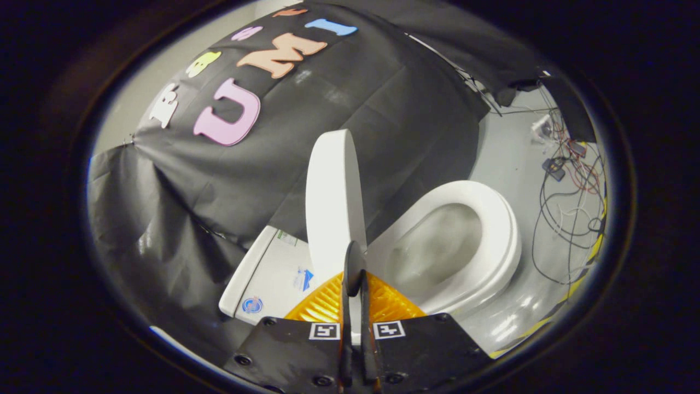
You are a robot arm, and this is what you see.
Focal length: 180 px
Need depth of the tank at (262, 279) from the camera. Use centimetres. Roughly is fine.
Its depth is about 32 centimeters.
At what distance from the camera does the uncovered bowl at (437, 246) appear? Use centimetres. Roughly is fine.
It's roughly 42 centimeters from the lens.
Is the camera more than 40 centimeters away from pixel (492, 264)? Write 1 for yes and 0 for no.
0
